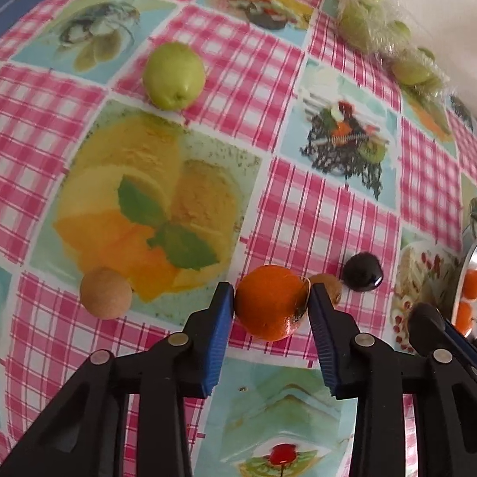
Seen from the camera, does reaching the green fruit at (175, 72) from its right put the hand between the orange at (271, 296) and the green fruit at (175, 72)?
Answer: yes
Leave the rightmost of the two items and take the other. Which one gets taken, the orange at (271, 296) or the green fruit at (175, 72)?
Answer: the green fruit
